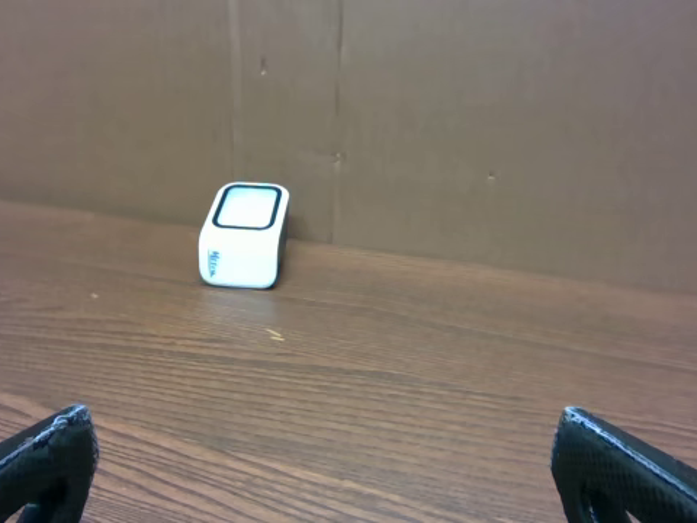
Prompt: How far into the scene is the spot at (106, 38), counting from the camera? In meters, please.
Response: I'd estimate 0.631 meters.

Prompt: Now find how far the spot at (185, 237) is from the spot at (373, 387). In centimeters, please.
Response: Around 38.9 centimeters.

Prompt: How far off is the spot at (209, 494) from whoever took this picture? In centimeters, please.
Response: Looks like 28.9 centimeters.

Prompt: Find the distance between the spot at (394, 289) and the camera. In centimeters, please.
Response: I'd estimate 54.6 centimeters.

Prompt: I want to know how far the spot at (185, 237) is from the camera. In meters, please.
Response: It's 0.654 meters away.

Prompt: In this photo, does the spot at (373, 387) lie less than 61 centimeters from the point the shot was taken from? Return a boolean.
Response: True

